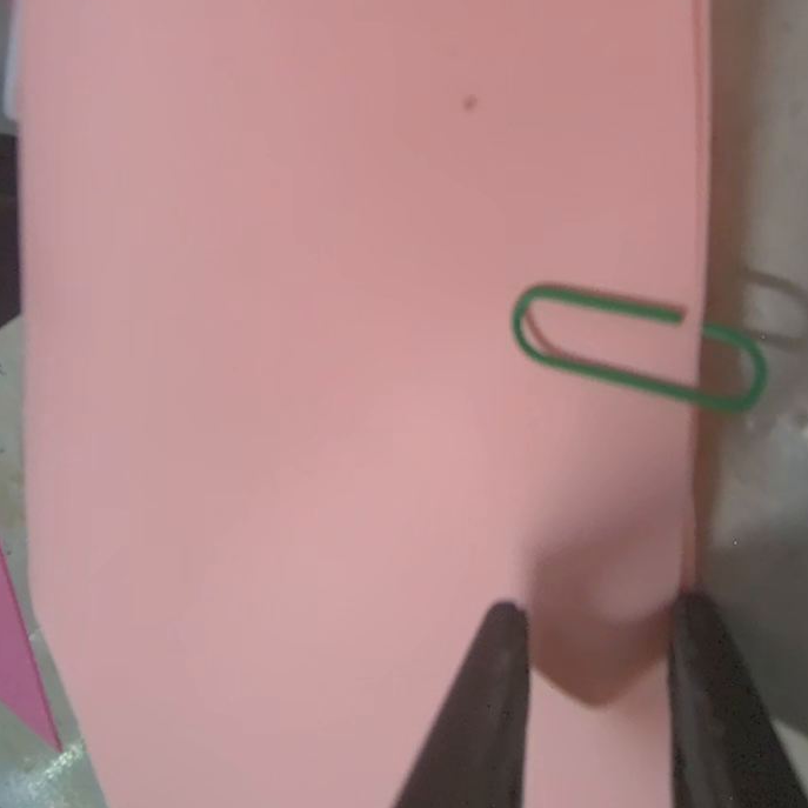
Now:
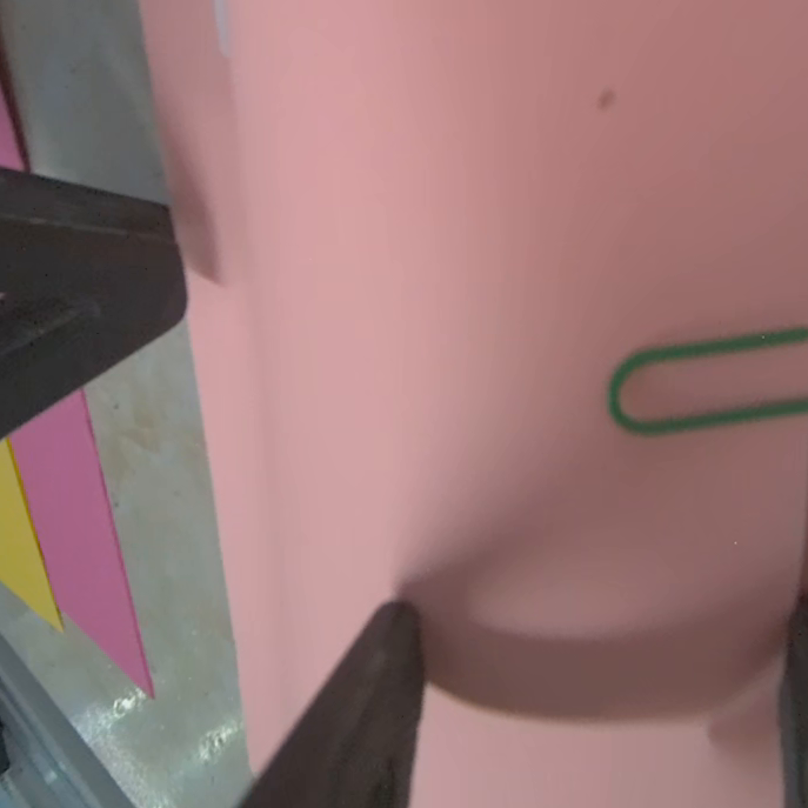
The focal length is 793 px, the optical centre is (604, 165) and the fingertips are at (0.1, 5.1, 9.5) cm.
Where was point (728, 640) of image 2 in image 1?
[616, 623]
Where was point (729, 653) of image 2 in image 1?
[617, 637]
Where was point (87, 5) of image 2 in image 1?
out of view
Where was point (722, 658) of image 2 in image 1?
[611, 641]
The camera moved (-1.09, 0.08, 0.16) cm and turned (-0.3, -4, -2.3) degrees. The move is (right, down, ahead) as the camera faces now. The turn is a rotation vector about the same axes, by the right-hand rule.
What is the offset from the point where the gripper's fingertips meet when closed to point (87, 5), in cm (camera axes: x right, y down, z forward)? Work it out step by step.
In image 1: out of view, so can't triangulate
Depth ≈ 15.2 cm
Right of the camera ≈ -9.9 cm
Down from the camera ≈ -2.9 cm
Offset = (right, down, depth) − fingertips = (-9.9, -2.9, 15.2) − (0.1, 5.1, 9.5) = (-10.0, -8.0, 5.7) cm
Between the fingers? no
